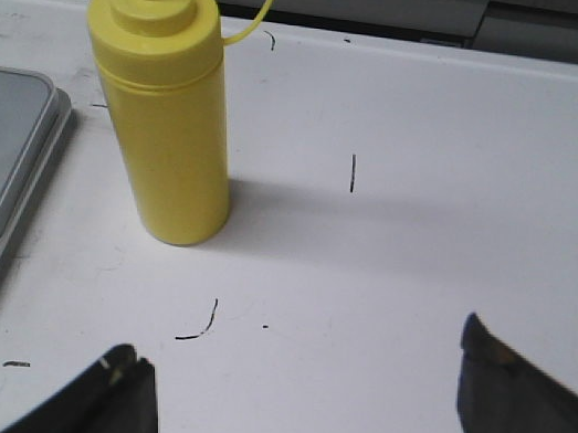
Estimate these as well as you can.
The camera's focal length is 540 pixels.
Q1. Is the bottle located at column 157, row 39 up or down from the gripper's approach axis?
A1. up

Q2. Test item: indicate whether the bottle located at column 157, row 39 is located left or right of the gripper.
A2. left

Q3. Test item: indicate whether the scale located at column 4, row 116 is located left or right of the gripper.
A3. left

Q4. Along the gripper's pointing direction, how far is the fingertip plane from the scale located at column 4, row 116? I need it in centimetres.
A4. 27.8cm

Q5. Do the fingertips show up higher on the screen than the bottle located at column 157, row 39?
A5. no

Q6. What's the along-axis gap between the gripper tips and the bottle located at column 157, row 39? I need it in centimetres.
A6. 15.8cm

